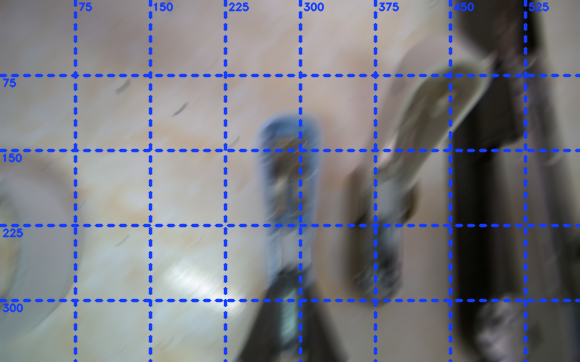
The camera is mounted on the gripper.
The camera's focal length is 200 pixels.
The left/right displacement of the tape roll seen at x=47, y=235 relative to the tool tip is 12.5 cm to the left.
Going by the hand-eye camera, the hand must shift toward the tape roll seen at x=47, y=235 up.
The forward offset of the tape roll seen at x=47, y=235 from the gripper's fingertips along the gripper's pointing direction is 2.2 cm.
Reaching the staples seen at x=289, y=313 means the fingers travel 0.2 cm to the right, 0.1 cm down and 0.7 cm back.
